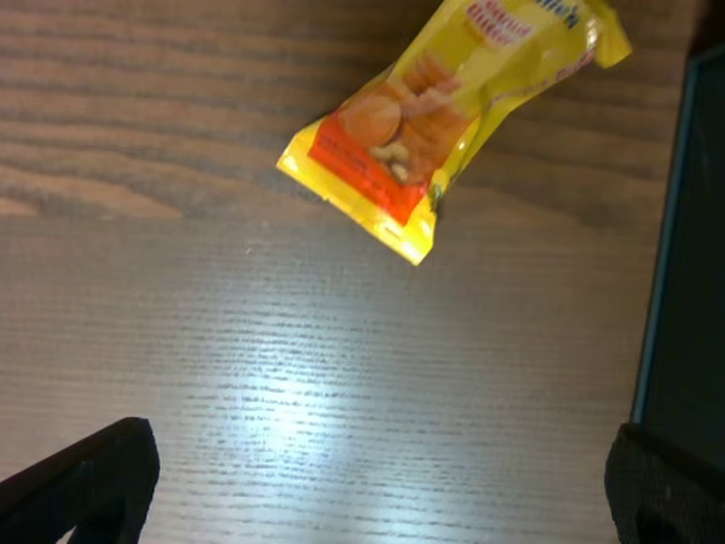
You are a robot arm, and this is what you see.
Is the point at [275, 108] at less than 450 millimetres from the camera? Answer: Yes
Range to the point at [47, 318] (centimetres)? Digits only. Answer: 21.3
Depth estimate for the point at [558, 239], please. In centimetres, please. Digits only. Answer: 19.6
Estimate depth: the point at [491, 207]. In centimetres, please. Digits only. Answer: 19.5
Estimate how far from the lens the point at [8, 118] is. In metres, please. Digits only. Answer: 0.198
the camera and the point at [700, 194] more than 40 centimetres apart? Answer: No
